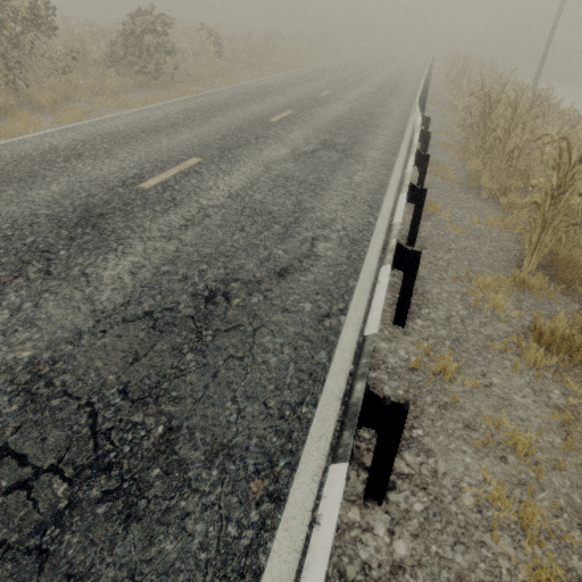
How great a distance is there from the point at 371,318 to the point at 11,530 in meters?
2.36

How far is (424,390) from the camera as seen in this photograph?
3.75 metres

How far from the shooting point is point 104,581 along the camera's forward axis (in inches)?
91.4

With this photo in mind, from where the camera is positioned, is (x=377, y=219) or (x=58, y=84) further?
(x=58, y=84)

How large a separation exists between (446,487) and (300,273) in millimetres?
2694

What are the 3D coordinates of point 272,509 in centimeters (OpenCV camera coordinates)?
(-10, 132, 267)

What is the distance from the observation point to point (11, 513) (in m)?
2.57

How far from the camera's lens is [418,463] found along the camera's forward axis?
123 inches

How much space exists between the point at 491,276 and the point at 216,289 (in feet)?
11.6

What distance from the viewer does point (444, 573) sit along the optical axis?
2.53 m

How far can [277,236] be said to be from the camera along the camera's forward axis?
5.64 meters

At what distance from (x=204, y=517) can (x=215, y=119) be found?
1022 centimetres

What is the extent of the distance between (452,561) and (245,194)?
5.50 meters

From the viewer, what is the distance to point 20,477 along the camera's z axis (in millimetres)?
2740

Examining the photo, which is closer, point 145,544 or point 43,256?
point 145,544

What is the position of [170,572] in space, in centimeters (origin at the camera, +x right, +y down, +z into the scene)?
(-61, 145, 237)

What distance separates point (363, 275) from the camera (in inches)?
200

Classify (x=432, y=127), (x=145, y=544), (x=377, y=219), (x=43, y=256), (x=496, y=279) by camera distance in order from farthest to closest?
(x=432, y=127) > (x=377, y=219) > (x=496, y=279) > (x=43, y=256) > (x=145, y=544)

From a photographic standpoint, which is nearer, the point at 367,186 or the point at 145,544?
the point at 145,544

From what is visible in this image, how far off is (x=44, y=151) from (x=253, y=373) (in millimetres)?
6708

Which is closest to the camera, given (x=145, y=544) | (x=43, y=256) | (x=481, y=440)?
(x=145, y=544)

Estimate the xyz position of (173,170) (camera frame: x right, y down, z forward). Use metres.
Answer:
(-1.97, -2.07, 7.37)

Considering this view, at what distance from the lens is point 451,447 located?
326cm
